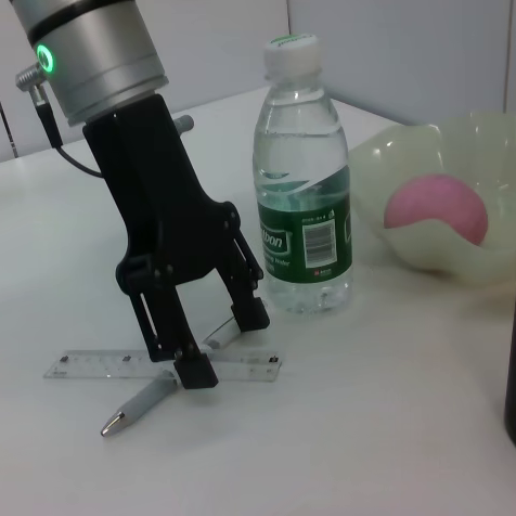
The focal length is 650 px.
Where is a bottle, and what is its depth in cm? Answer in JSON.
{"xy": [299, 144], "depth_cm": 39.4}
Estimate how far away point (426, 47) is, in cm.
65.1
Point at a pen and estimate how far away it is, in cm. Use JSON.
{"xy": [163, 386], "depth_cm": 40.3}
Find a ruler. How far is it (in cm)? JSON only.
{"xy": [234, 364], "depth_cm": 42.0}
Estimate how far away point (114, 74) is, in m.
0.320
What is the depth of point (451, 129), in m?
0.556
